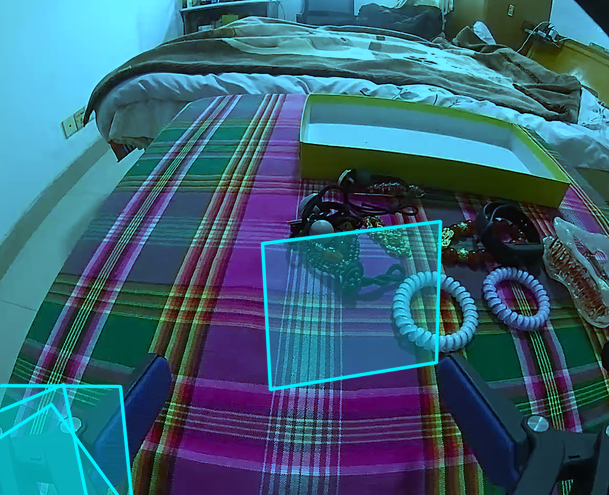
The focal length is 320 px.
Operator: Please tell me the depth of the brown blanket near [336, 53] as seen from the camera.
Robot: roughly 0.940 meters
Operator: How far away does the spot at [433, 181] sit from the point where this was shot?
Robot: roughly 0.262 meters
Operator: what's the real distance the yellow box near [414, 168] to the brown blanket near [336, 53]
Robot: roughly 0.904 meters
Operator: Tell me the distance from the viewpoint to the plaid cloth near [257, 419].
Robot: roughly 0.129 meters
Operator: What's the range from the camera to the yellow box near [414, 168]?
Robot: roughly 0.254 meters
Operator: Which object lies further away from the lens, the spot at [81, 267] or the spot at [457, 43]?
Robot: the spot at [457, 43]
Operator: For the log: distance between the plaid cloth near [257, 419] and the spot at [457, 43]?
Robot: roughly 2.349 meters
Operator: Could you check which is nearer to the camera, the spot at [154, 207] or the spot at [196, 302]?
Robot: the spot at [196, 302]
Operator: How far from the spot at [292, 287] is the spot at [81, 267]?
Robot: roughly 0.156 meters
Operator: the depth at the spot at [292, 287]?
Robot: roughly 0.187 meters
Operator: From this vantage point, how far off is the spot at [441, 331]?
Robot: roughly 0.164 meters
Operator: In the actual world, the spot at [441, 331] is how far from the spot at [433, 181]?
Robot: roughly 0.148 meters
